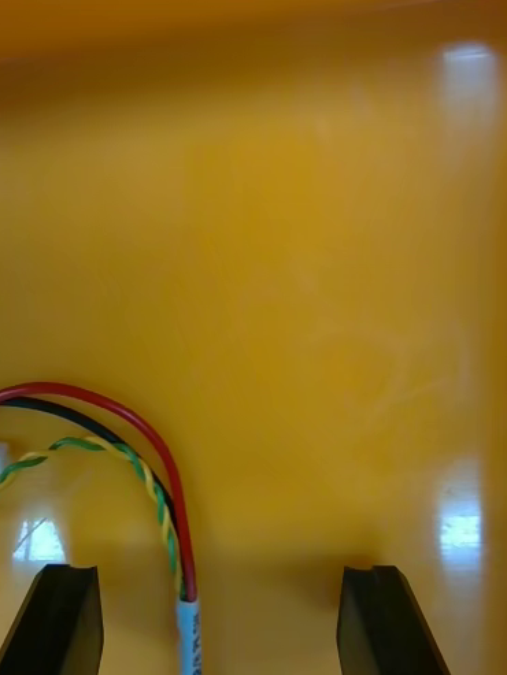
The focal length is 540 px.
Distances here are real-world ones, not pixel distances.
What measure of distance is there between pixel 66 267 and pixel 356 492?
0.219 ft

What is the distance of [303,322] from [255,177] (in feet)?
0.083

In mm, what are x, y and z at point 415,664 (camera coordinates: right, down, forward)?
(24, 48, 82)

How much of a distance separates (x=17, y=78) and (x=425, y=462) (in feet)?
0.310

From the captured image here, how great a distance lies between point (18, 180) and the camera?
83 mm

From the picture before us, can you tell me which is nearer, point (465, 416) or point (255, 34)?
point (255, 34)

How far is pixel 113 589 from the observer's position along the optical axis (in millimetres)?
111

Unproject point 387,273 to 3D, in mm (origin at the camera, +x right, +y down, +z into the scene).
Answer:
(22, -11, 90)

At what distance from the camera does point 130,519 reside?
105mm

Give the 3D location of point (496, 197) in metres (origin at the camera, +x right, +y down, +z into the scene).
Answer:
(0.038, -0.022, 0.086)

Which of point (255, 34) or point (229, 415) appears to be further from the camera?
point (229, 415)

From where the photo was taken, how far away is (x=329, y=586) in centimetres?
11.1

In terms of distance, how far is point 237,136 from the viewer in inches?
3.23

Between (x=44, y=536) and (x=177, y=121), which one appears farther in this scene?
(x=44, y=536)

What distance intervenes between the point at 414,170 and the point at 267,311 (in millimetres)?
32

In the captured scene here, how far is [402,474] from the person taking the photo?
0.102m

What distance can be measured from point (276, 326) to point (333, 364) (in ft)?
0.040

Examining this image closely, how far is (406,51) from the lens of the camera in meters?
0.079

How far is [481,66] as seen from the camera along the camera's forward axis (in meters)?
0.080

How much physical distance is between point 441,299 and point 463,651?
7.8cm

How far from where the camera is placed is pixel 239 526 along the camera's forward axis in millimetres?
106
